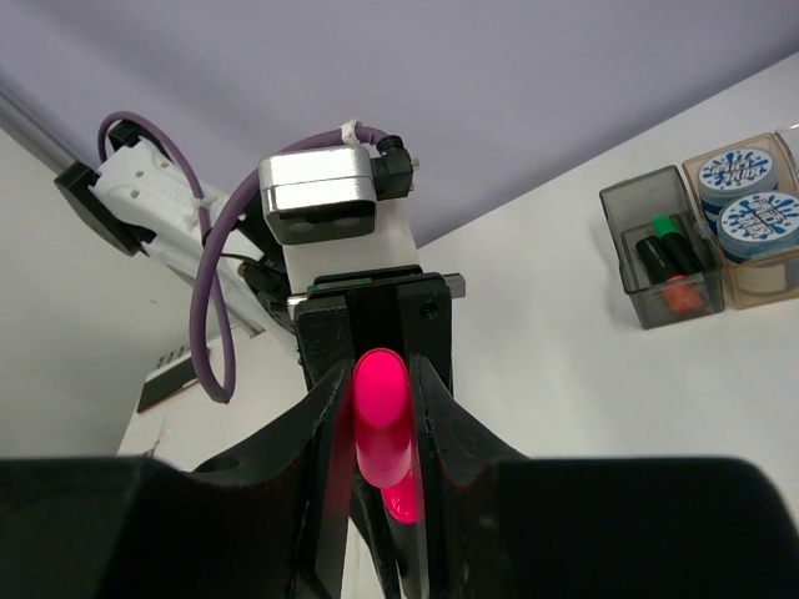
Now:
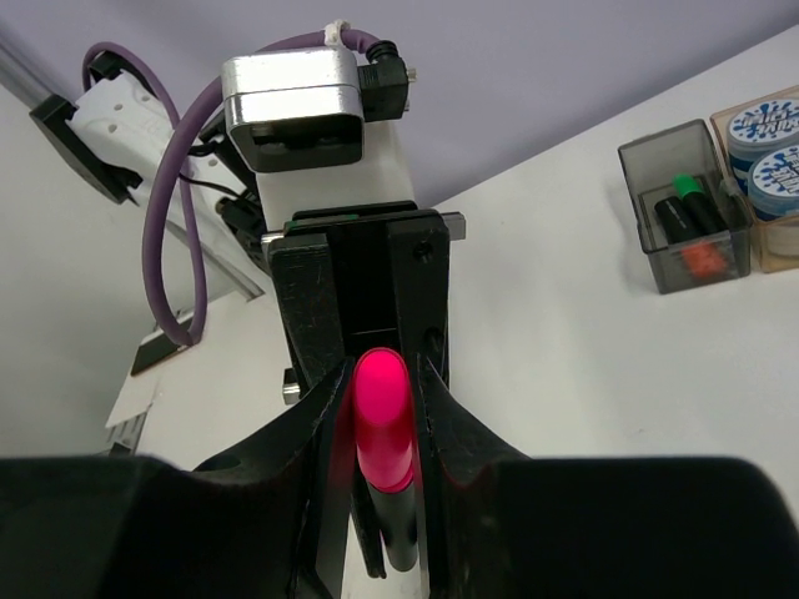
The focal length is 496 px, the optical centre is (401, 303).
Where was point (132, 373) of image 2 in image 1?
[139, 410]
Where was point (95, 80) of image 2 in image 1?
[113, 146]
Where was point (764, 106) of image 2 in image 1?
[729, 155]
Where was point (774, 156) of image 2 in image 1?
[740, 203]
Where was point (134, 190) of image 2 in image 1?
[147, 244]
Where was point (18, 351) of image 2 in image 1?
[23, 390]
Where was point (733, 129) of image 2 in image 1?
[702, 176]
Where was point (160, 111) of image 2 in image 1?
[180, 178]
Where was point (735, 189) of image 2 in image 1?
[707, 231]
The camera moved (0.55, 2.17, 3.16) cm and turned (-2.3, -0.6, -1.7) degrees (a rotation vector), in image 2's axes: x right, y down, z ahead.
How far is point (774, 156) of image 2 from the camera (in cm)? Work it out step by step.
Match in image 1: (740, 203)
Lens distortion: small
Without the rotation = (740, 203) rotated by (2.3, 0.6, 1.7) degrees = (754, 192)
Disparity in y = 192 - 156 = 36 px
Pixels from centre = 192 - 303 = -111 px
Depth = (focal length * move down - pixels from centre * move ahead) / disparity = (496 * 2.17 - (-111) * 3.16) / 36 = (1076.32 - (-350.76)) / 36 = 1427.08 / 36 = 39.6 cm
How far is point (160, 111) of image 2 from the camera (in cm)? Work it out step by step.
Match in image 1: (180, 178)
Lens distortion: small
Without the rotation = (180, 178) rotated by (2.3, 0.6, 1.7) degrees = (188, 151)
Disparity in y = 151 - 111 = 40 px
Pixels from centre = 151 - 303 = -152 px
Depth = (focal length * move down - pixels from centre * move ahead) / disparity = (496 * 2.17 - (-152) * 3.16) / 40 = (1076.32 - (-480.32)) / 40 = 1556.64 / 40 = 38.9 cm
